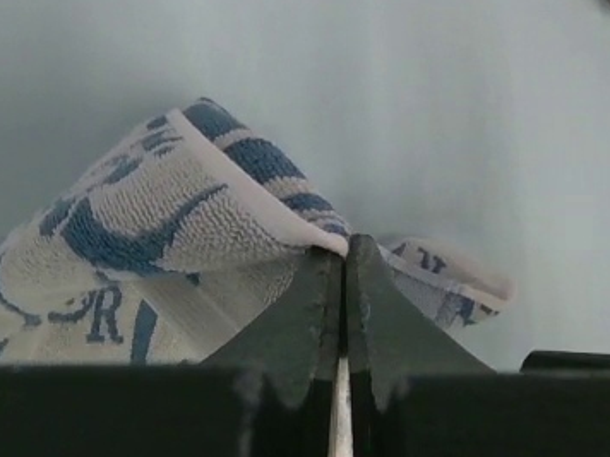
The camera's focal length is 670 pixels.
Range to the hem near (305, 233) in centimeters? Format: JSON
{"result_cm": 13.6}
How far away from the viewer does the surface at (65, 72) sit in centimeters? Format: JSON
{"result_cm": 30.8}
How distant is the surface at (583, 273) from the surface at (299, 283) in centimeters? Format: JSON
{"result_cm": 35.3}
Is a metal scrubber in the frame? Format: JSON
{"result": false}
